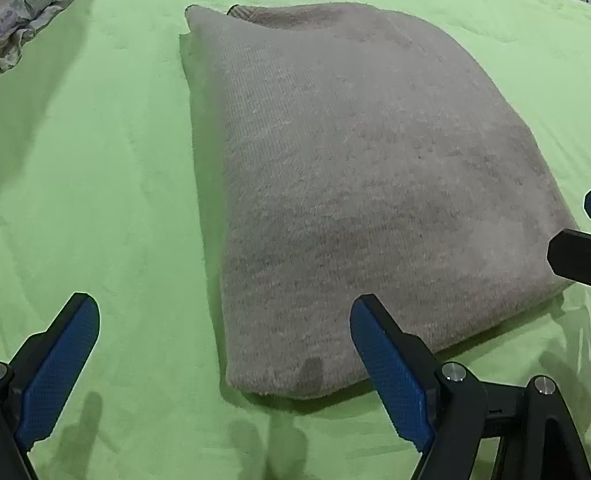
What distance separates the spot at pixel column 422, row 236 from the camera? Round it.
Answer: 17 cm from the camera.
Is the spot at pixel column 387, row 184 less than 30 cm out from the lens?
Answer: Yes
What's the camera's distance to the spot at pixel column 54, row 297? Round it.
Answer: I'd estimate 19 cm.
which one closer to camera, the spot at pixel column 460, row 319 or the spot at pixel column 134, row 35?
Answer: The spot at pixel column 460, row 319, by the look of it.
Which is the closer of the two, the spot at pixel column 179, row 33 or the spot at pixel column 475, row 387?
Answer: That's the spot at pixel column 475, row 387.
